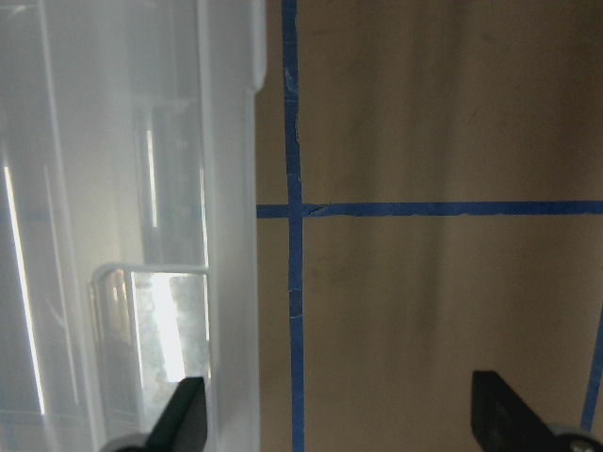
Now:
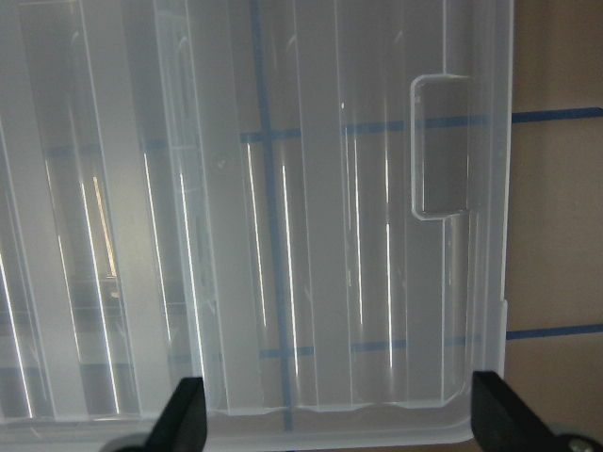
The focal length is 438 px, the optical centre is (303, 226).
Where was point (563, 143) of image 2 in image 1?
out of view
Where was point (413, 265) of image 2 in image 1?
hidden
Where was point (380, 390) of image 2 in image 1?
out of view
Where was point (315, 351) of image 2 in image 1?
out of view
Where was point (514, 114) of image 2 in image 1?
out of view
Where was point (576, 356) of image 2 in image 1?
out of view
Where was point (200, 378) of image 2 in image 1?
on the gripper
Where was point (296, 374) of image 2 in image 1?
out of view
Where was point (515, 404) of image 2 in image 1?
on the gripper
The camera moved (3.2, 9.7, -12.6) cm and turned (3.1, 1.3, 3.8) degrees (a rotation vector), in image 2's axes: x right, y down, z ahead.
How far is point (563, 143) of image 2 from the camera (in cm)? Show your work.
In image 1: out of view, so can't triangulate
Estimated depth ≈ 45.1 cm
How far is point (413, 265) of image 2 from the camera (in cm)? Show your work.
In image 1: hidden, so can't triangulate
Estimated depth ≈ 47.5 cm
